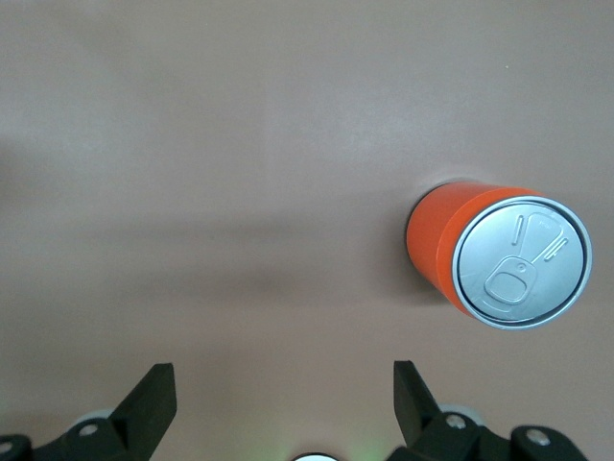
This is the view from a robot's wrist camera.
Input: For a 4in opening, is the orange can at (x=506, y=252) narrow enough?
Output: no
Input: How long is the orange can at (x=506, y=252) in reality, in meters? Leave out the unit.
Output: 0.255
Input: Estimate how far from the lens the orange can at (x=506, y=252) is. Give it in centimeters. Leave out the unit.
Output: 44.9
